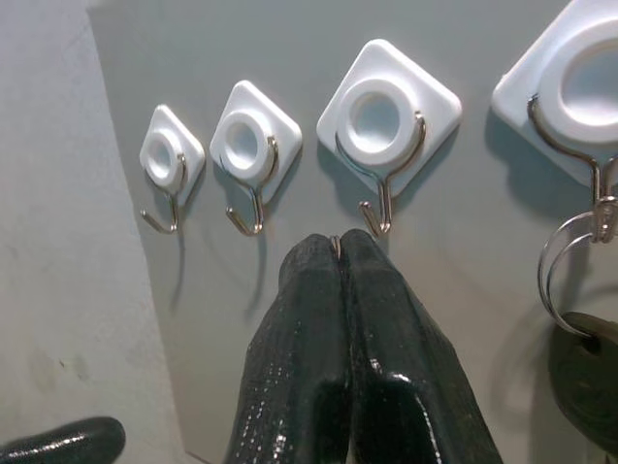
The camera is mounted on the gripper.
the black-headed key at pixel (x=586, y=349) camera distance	11.2 centimeters
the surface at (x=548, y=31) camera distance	10.2 centimeters
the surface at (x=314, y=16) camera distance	14.3 centimeters
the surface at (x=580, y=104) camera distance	10.1 centimeters
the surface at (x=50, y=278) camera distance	37.7 centimeters
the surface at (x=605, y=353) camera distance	10.5 centimeters
